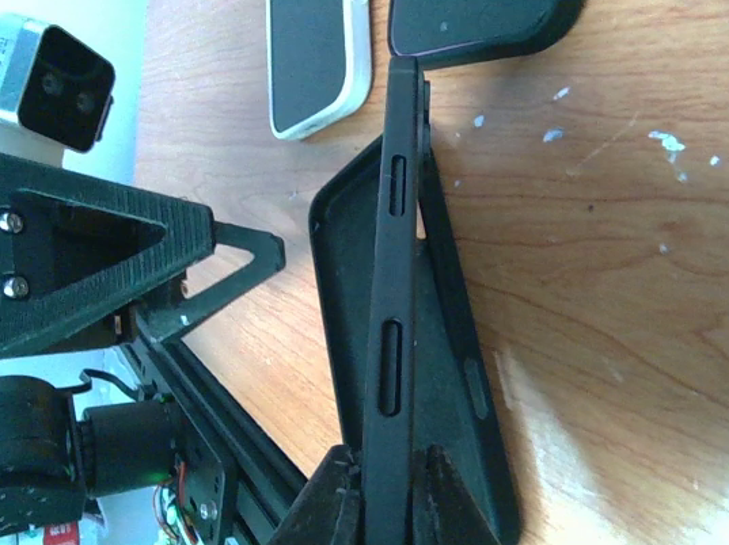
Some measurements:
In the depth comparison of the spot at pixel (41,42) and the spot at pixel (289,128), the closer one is the spot at pixel (41,42).
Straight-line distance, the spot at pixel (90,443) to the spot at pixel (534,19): 355mm.
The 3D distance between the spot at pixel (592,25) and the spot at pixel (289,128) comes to 150mm.
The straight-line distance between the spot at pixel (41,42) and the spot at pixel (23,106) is 25mm.
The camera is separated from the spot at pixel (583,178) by 144mm.
